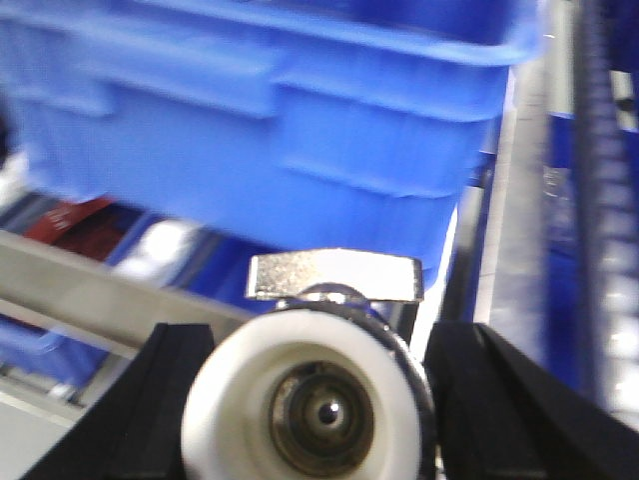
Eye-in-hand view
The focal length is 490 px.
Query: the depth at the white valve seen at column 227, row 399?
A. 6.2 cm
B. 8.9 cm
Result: B
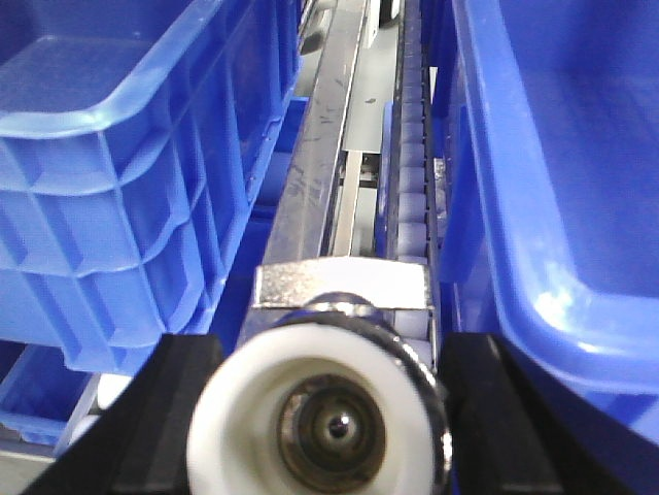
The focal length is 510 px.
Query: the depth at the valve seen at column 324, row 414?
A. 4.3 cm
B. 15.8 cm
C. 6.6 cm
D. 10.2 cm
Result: D
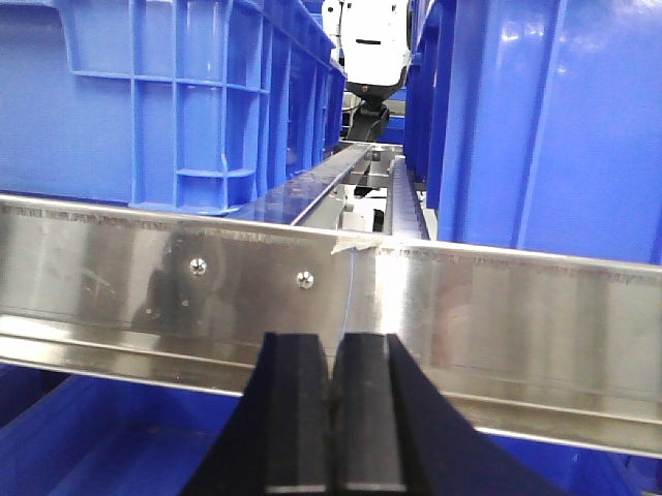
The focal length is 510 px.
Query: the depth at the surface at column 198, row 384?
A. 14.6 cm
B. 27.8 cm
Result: B
